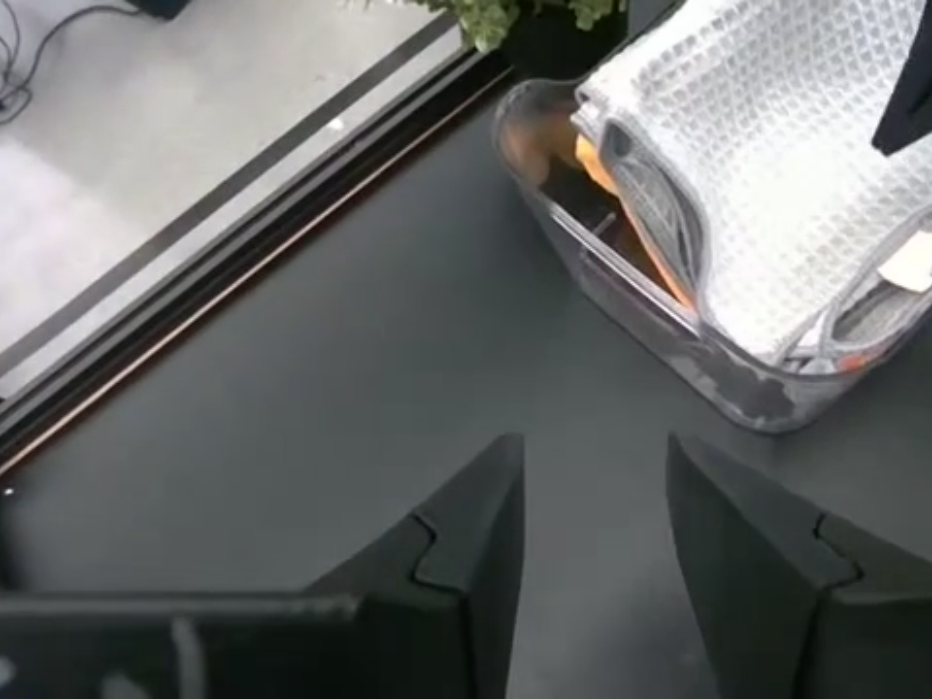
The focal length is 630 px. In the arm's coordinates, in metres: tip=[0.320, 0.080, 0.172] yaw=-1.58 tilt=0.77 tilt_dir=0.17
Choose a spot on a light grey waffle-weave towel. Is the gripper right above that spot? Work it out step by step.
Light grey waffle-weave towel: at (789, 177)
Going straight down, the gripper lands at: (637, 561)
Offset right in the image ≈ 0.079 m
Offset up in the image ≈ 0.157 m
Image right, in the arm's axes = (cos(yaw), sin(yaw)) = (cos(-1.58), sin(-1.58)) = (-0.009, -1.000)
Image up, in the arm's axes = (-sin(yaw), cos(yaw)) = (1.000, -0.009)
Move = offset right × image right + offset up × image up = 0.079 × (-0.009, -1.000) + 0.157 × (1.000, -0.009) = (0.156, -0.080) m
Goal = tip + move = (0.320, 0.080) + (0.156, -0.080) = (0.476, 0.000) m
Length of the move = √(0.156² + (-0.080)²) = 0.175 m
Lined up (within 0.02 m)? 0.175 ≥ 0.02, so no
